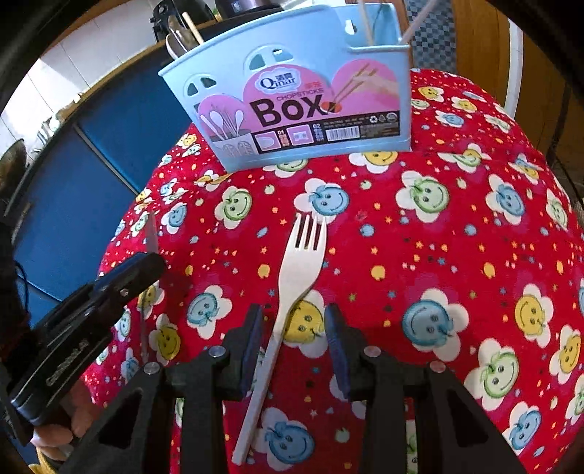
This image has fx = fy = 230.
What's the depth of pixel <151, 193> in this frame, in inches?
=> I'd say 11.4 inches.
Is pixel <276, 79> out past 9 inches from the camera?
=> No
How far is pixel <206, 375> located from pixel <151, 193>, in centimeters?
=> Roughly 32.5 centimeters.
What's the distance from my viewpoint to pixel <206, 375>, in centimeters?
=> Roughly 6.4 centimeters.
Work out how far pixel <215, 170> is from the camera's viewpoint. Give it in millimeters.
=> 249 millimeters or so.
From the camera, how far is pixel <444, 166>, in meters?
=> It's roughly 0.131 meters from the lens.
